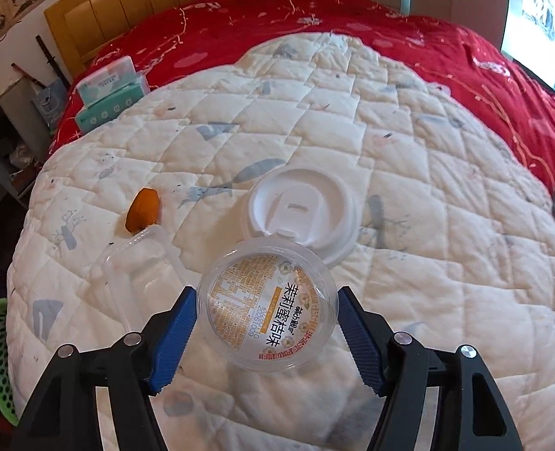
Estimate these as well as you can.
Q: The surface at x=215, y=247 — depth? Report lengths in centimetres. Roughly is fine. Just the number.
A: 19
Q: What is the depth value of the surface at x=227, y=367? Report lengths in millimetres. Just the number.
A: 137
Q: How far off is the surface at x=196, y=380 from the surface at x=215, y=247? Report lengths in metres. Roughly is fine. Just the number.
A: 0.10
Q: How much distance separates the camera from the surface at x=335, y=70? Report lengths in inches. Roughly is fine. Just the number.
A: 14
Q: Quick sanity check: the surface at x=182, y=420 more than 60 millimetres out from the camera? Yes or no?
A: yes
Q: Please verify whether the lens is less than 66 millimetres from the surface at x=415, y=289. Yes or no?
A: no
